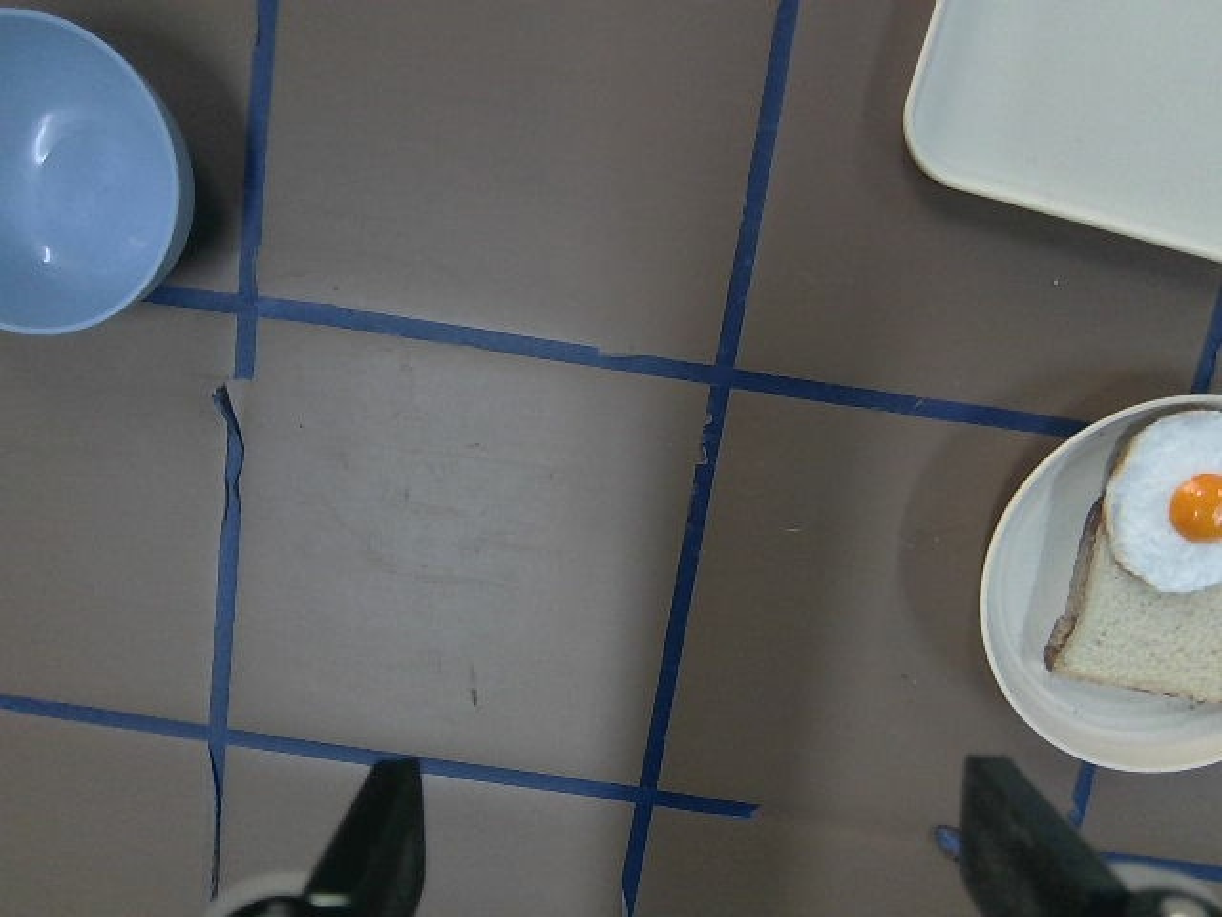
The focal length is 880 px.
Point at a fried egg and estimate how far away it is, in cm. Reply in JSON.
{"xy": [1165, 488], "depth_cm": 42.9}
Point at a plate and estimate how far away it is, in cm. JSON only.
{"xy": [1114, 726], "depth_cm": 47.5}
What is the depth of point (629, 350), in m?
0.446
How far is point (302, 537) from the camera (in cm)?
46.7
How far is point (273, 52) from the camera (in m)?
0.419
